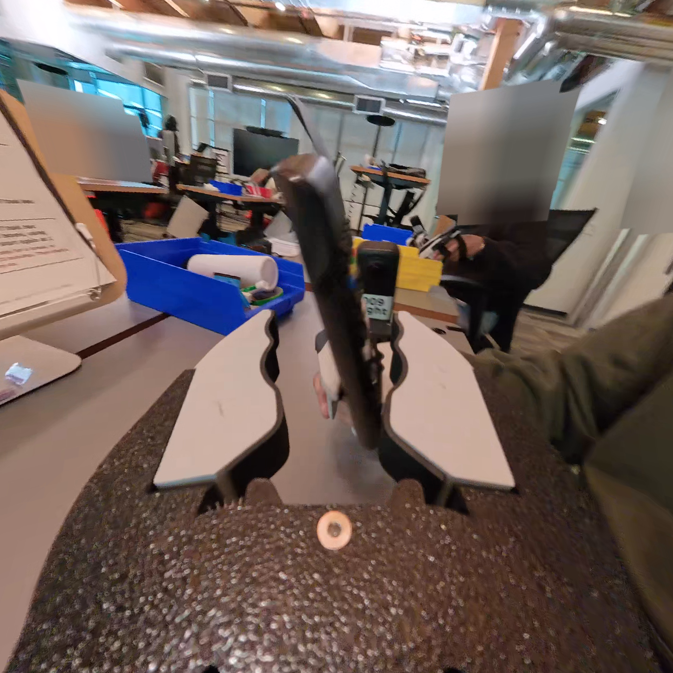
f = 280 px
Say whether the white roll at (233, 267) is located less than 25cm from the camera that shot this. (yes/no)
No
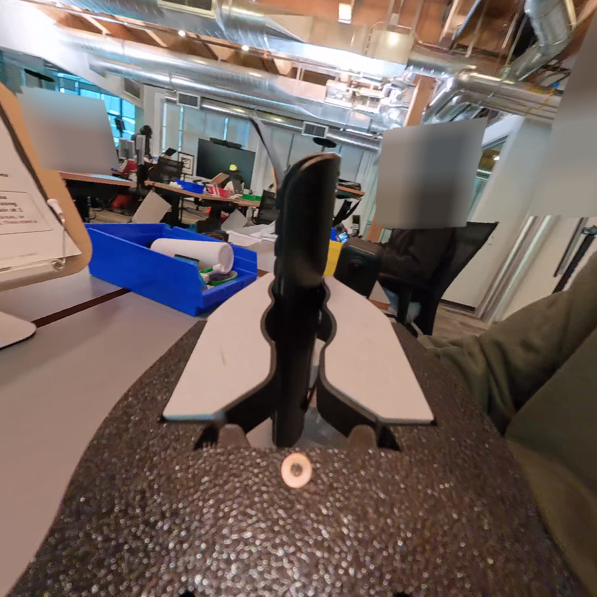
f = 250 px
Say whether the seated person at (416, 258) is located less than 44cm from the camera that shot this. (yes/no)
No
